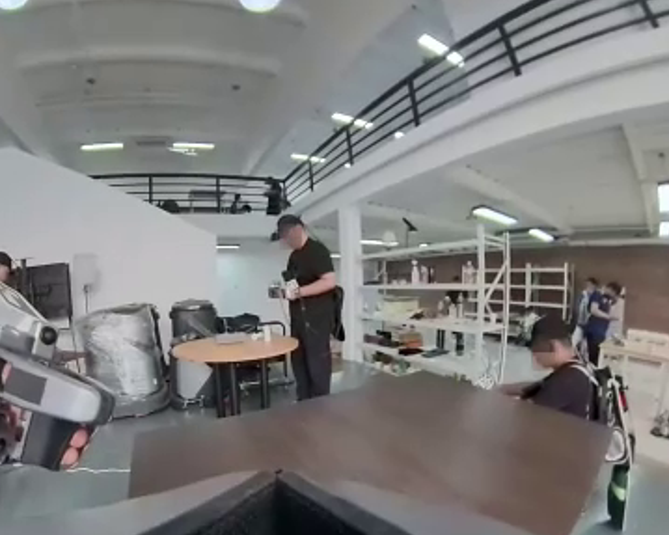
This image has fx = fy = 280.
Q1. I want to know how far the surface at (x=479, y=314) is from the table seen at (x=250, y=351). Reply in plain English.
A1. ~7.0 feet

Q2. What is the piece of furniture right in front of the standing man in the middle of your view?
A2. It is a round table with a light wooden top.

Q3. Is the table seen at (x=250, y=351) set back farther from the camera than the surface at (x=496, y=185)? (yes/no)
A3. No

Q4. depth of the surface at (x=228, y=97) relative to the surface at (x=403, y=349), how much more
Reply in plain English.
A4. The gap is 9.1 feet.

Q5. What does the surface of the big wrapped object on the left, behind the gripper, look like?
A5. Shiny, wrinkled plastic wrap

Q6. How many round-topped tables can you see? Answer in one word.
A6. One

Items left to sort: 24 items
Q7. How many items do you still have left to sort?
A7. 24 items

